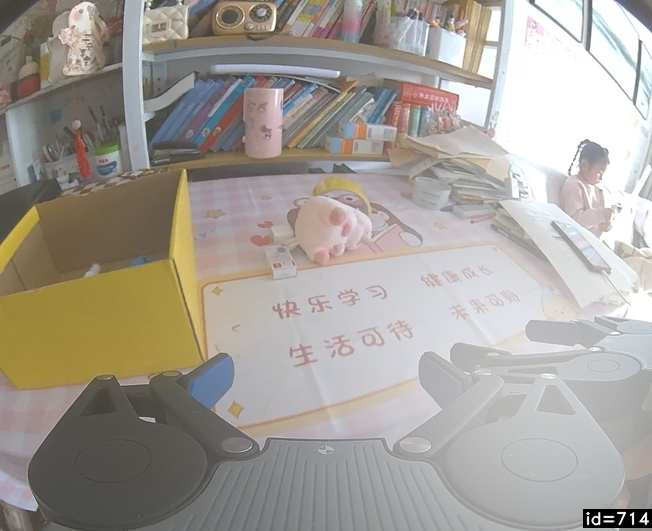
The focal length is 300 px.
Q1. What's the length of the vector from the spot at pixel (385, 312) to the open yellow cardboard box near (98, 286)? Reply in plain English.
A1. Looks like 11.0 inches.

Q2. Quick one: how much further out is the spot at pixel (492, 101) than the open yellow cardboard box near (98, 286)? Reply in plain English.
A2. Something like 19.9 inches.

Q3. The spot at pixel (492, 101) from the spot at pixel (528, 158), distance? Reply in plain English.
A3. Just about 20.6 inches.

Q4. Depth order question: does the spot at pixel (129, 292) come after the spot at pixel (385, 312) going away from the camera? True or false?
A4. False.

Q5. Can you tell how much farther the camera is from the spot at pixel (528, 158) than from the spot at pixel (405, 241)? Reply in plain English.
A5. Just about 22.0 inches.

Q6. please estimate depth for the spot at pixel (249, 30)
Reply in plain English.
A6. About 18.0 inches.

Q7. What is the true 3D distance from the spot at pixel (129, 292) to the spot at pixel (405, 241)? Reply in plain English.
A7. 15.4 inches

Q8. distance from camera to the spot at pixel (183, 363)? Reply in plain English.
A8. Depth: 9.7 inches.

